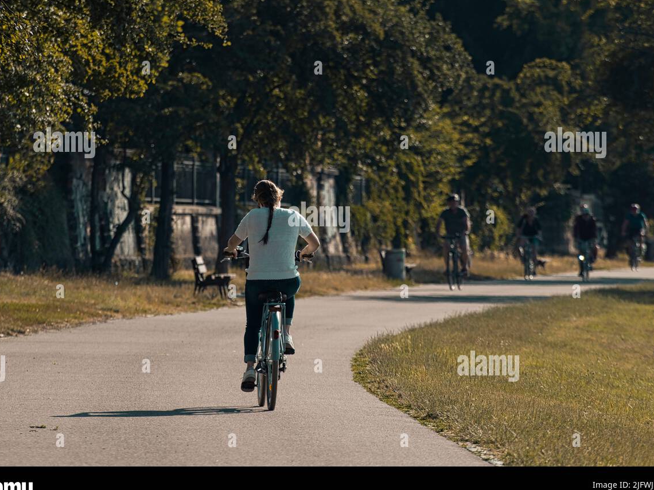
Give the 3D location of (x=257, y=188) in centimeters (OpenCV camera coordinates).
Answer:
(-61, -49, 1130)

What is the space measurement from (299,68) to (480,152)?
22.3 meters

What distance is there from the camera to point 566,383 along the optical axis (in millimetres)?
14596

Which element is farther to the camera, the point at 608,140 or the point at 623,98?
the point at 608,140

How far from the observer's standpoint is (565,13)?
6069cm

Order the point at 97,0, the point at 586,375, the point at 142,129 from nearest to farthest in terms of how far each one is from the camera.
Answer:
the point at 586,375
the point at 97,0
the point at 142,129

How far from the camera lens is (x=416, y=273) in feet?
130

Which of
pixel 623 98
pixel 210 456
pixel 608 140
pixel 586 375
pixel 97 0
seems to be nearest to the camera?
pixel 210 456

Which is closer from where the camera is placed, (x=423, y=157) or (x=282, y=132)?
(x=282, y=132)

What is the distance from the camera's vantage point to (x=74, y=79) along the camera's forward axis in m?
21.0

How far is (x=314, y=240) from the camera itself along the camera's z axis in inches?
454

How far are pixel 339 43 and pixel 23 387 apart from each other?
1821 centimetres

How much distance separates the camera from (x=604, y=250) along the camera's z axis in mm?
70221

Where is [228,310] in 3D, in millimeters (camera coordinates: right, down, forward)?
(-1791, 1194, 23256)

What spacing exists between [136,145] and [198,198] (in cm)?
849

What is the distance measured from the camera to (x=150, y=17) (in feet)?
63.9

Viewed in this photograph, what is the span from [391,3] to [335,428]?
23.1 metres

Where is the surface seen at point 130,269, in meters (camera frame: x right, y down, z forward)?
(-5.03, 0.63, 32.88)

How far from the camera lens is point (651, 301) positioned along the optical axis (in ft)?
95.4

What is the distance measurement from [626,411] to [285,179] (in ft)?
96.4

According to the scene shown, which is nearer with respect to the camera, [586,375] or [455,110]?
[586,375]

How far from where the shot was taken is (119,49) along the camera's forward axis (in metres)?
19.9

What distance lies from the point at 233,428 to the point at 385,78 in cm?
2130
